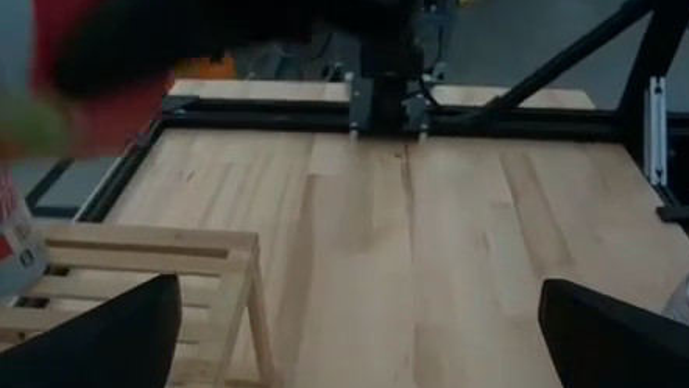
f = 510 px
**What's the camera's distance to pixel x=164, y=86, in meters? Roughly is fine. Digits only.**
0.14

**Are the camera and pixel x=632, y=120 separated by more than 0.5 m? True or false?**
True

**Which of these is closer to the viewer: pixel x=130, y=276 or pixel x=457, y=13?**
pixel x=130, y=276

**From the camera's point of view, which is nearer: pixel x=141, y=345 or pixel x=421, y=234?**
pixel x=141, y=345

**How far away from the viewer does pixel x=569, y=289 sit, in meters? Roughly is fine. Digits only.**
0.10

